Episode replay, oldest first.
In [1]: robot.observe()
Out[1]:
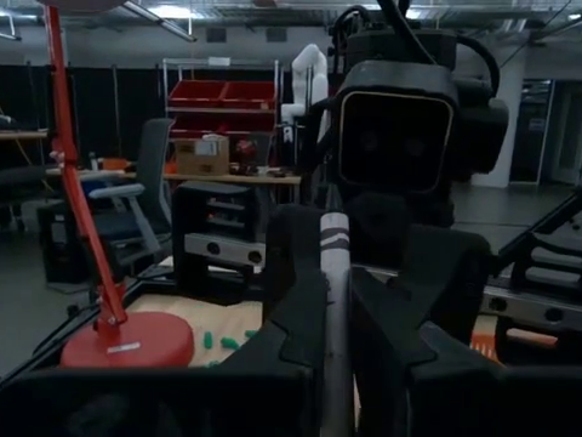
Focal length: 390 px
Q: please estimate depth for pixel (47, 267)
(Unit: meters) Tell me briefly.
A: Looking through the camera, pixel (47, 267) is about 2.8 m away.
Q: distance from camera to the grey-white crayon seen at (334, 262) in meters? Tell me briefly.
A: From the lens, the grey-white crayon seen at (334, 262) is about 0.1 m away.
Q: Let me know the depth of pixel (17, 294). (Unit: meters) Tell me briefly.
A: In this image, the depth of pixel (17, 294) is roughly 2.6 m.
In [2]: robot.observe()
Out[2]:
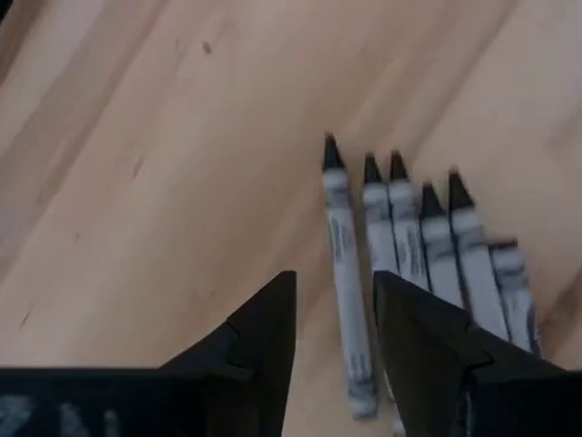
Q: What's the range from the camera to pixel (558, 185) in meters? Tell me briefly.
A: The estimated depth of pixel (558, 185) from the camera is 0.1 m.
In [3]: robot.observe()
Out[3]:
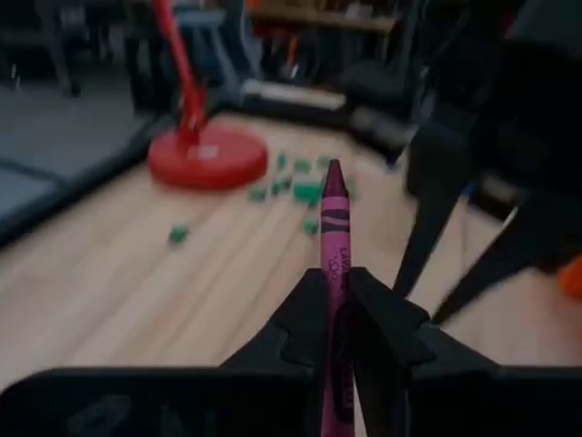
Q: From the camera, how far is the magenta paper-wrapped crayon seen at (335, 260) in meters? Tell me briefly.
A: The distance from the camera to the magenta paper-wrapped crayon seen at (335, 260) is 0.1 m.
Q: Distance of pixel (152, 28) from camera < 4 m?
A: yes
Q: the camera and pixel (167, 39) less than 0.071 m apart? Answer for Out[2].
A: no
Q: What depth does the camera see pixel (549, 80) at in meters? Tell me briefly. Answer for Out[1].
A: Pixel (549, 80) lies at roughly 4.9 m from the camera.
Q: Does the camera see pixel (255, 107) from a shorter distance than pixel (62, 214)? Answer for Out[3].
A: no
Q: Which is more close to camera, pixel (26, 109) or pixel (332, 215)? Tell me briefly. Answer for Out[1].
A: Between pixel (26, 109) and pixel (332, 215), the lens is nearest to pixel (332, 215).
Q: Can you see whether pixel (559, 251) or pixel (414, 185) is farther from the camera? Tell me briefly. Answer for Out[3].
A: Given pixel (559, 251) and pixel (414, 185), the farther one from the lens is pixel (414, 185).
